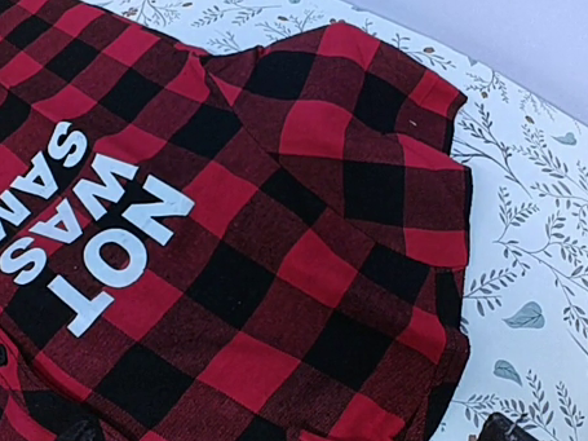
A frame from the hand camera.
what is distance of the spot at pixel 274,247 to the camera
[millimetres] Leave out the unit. 242
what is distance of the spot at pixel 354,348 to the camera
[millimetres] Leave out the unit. 228
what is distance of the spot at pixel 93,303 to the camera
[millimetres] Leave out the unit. 222
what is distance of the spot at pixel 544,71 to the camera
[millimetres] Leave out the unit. 334
